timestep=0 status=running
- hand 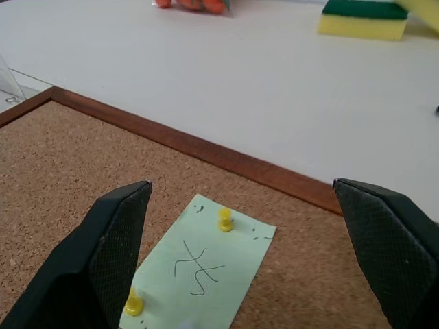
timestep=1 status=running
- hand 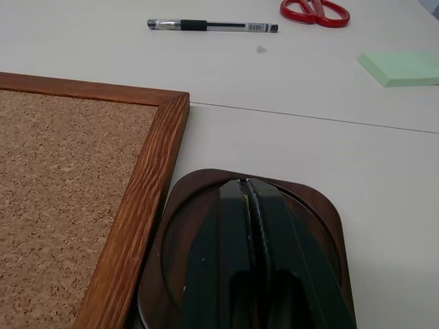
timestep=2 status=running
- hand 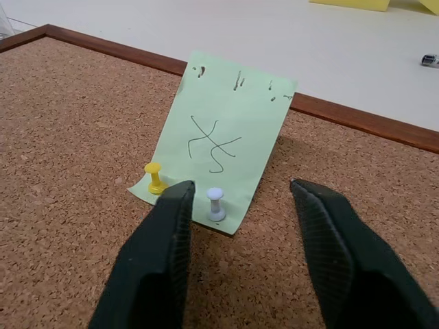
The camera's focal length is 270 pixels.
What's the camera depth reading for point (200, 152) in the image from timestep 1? Estimated at 17.7 cm.
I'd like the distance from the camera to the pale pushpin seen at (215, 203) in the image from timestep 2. Looks like 10.4 cm.
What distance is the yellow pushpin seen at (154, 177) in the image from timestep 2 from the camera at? It's roughly 11.1 cm from the lens.
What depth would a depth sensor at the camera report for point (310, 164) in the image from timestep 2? Roughly 13.2 cm from the viewpoint.
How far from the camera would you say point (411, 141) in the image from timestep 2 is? Depth: 14.4 cm.
